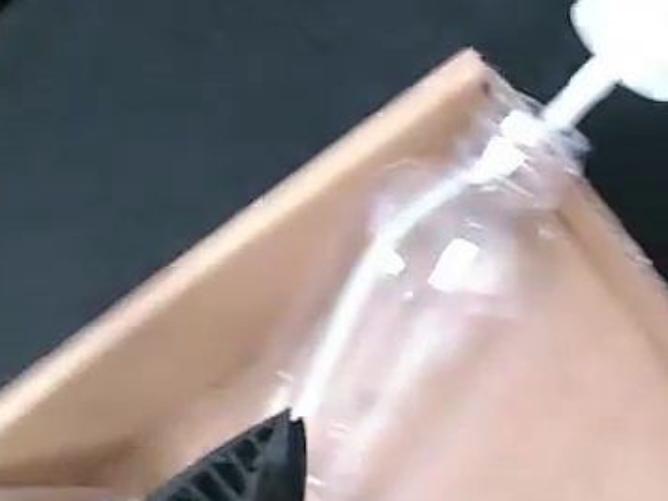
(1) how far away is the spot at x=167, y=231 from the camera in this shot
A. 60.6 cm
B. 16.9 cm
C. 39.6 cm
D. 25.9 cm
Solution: D
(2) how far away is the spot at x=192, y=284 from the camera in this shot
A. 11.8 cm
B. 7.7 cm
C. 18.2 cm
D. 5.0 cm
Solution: C
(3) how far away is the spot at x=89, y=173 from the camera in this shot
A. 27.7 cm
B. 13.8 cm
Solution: A
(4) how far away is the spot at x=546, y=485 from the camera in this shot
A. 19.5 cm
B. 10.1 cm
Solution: A
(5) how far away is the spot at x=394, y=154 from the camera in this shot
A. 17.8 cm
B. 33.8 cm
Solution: A
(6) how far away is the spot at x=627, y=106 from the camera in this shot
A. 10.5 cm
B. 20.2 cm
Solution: B
